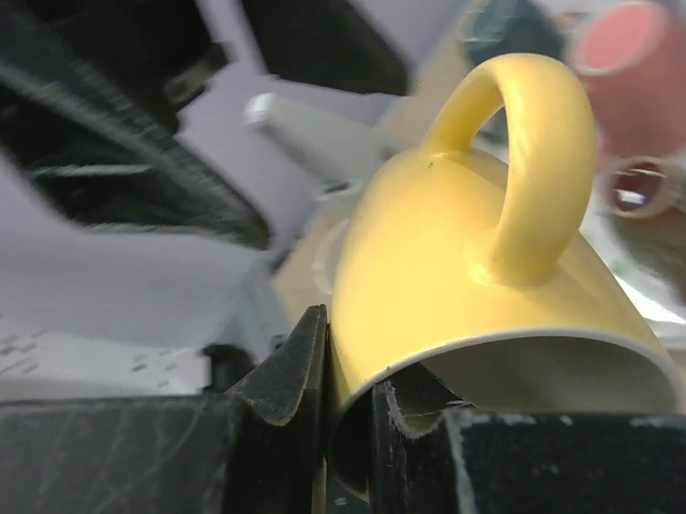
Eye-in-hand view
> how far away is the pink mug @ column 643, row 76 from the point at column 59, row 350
513mm.
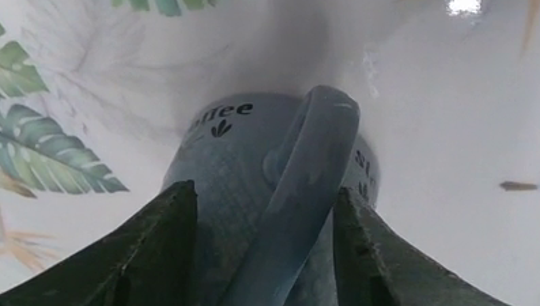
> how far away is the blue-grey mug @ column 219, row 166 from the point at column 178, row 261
50mm.
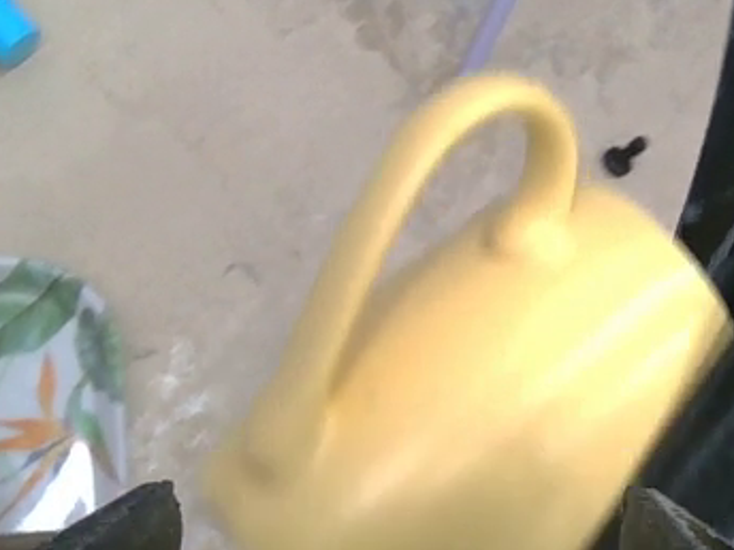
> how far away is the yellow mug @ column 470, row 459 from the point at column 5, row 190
353mm.
